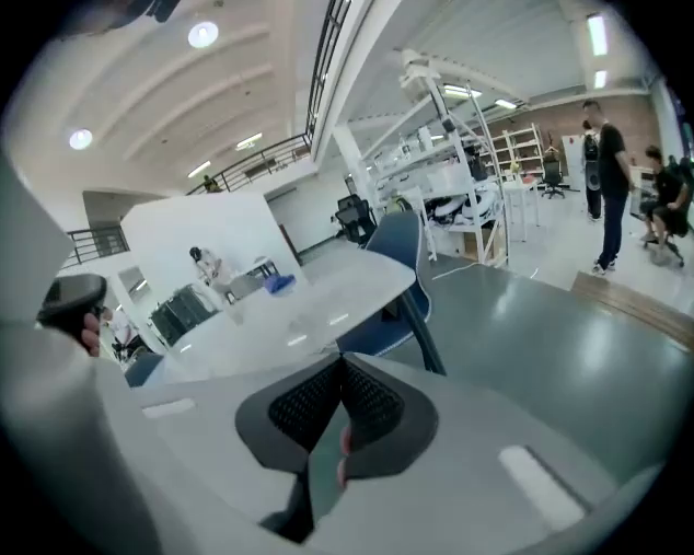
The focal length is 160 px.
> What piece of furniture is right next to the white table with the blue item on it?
A blue chair is next to the white table.
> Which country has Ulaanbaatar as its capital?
Mongolia
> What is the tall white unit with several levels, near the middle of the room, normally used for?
Storing things
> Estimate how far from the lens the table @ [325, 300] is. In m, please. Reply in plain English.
Roughly 0.42 m.
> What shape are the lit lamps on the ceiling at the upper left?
They are round.
